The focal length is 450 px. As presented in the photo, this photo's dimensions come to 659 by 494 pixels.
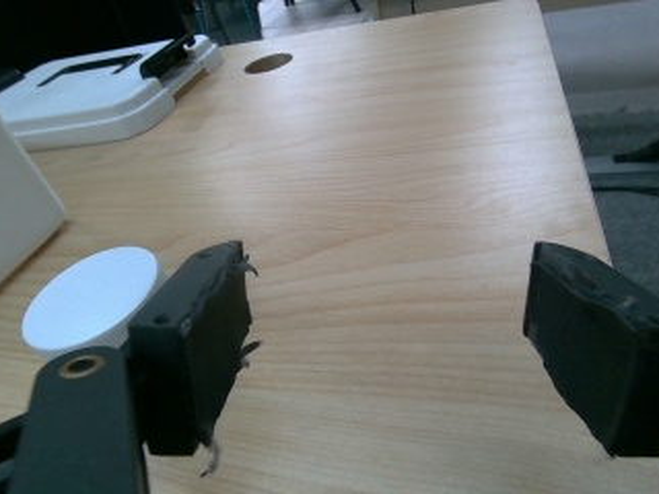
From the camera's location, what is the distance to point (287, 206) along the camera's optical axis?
244 mm

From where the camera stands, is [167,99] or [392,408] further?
[167,99]

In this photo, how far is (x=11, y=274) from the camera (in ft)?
0.850

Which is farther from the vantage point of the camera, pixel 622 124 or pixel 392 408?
pixel 622 124

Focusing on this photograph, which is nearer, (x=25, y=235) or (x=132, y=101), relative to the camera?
(x=25, y=235)

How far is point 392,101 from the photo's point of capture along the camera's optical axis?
0.315 meters

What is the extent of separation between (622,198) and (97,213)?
1.186 meters

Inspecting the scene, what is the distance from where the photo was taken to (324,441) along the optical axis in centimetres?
13.9

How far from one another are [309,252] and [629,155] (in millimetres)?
1296

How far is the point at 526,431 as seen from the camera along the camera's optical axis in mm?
126

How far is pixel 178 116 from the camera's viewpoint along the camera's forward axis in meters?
0.393

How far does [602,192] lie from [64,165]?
1.184 metres

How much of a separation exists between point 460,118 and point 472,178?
2.63 inches

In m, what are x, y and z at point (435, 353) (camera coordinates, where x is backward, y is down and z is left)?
(-0.153, 0.037, -0.037)

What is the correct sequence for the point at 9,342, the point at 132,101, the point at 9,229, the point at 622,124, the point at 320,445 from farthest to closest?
the point at 622,124 → the point at 132,101 → the point at 9,229 → the point at 9,342 → the point at 320,445

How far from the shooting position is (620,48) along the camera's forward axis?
1.695 metres

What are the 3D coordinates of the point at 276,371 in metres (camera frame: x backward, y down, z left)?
(-0.164, 0.046, 0.019)

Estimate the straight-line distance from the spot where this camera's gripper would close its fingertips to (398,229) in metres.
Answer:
0.098

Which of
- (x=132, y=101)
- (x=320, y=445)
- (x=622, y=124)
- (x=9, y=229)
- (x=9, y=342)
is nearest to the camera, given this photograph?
(x=320, y=445)

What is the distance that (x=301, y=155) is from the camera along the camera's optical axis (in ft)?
0.938

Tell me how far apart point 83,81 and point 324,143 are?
0.311 meters

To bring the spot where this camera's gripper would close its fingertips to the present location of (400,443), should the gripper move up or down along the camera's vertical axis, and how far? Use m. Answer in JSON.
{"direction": "down", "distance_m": 0.050}

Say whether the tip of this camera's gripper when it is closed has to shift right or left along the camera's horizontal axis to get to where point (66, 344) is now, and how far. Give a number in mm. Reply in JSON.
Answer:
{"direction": "left", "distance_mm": 83}

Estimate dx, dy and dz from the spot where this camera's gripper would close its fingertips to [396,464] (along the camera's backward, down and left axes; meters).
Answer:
(-0.017, 0.055, -0.005)

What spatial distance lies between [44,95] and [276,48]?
0.774 feet

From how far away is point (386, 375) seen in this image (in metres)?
0.151

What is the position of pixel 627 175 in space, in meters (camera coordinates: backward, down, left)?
(-1.135, -0.187, -0.785)
